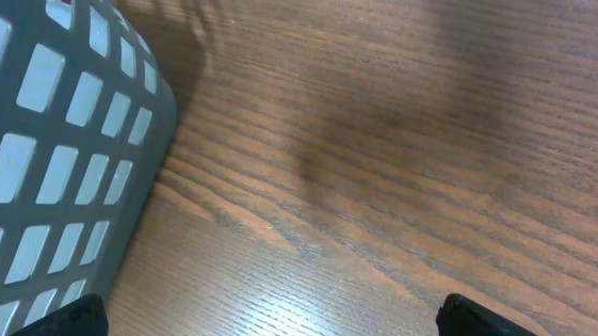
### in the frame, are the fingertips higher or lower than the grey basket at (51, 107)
The fingertips are lower in the frame.

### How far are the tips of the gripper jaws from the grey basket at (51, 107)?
The separation between the fingertips and the grey basket at (51, 107) measures 11 centimetres.

